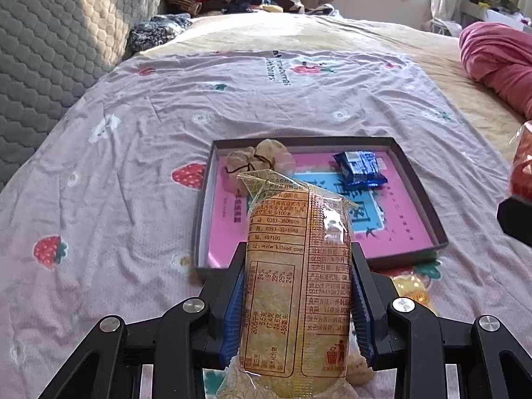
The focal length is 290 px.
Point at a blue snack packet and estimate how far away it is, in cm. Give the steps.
Pixel: (359, 166)
Endpoints: (354, 151), (367, 189)
Apparent size = sqrt((367 - 354)^2 + (189 - 151)^2) = 40 px
Physical size ≈ 6.3 cm
Distance from the camera = focal length * physical size / apparent size = 290 * 6.3 / 40 = 45.7 cm
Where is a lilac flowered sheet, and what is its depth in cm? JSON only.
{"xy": [86, 235], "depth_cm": 30.8}
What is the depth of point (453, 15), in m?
2.387
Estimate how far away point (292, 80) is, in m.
0.678
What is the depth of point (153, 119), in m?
0.522
